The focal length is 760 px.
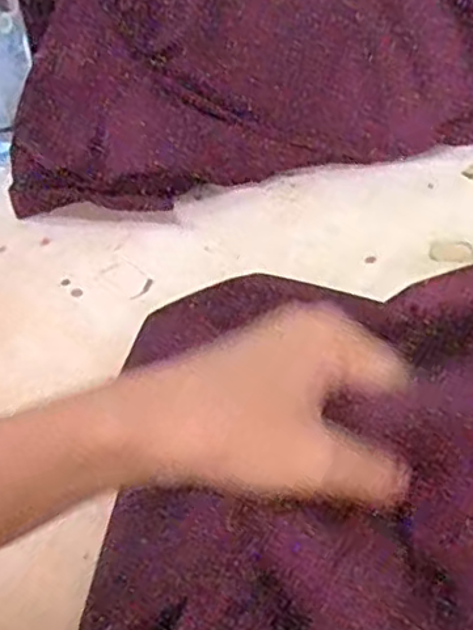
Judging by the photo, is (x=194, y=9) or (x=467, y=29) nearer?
(x=194, y=9)

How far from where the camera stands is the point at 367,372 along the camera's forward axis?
271 mm

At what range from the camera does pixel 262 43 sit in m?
0.649

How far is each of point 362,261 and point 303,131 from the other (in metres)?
0.159

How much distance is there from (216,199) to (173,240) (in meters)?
0.060

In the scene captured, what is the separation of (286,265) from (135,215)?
0.478ft

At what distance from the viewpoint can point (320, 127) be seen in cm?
66.7

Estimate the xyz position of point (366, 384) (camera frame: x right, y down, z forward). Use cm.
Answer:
(4.6, 2.4, 27.1)

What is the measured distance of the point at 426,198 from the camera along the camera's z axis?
0.616 metres

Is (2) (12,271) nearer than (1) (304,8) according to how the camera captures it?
Yes

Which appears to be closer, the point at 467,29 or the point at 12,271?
the point at 12,271

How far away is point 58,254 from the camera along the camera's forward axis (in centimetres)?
59.9

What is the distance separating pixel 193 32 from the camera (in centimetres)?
63.1

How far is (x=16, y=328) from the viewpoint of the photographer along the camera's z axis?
21.23 inches

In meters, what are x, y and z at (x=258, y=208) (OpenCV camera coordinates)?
(0.018, -0.088, 0.621)

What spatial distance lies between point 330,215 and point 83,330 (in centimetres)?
21.5

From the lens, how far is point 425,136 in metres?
0.694

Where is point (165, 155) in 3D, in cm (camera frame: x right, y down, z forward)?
(-6.0, -13.6, 63.5)

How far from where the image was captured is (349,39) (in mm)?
678

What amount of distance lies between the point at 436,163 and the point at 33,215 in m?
0.352

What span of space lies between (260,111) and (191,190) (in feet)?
0.296
